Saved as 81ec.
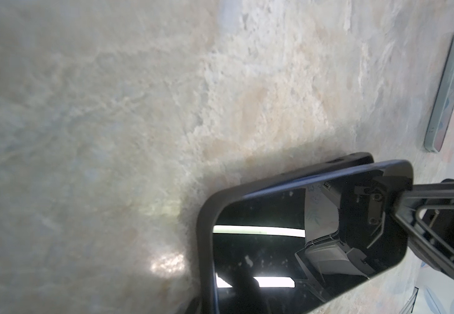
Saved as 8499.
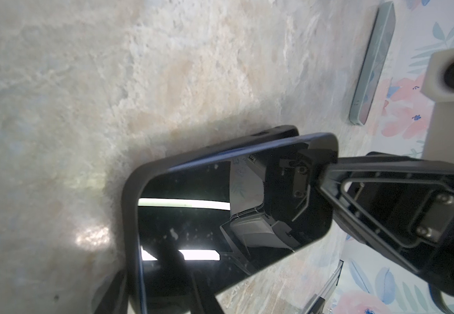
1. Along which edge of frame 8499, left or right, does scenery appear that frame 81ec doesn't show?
right
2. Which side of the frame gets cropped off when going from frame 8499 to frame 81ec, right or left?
right
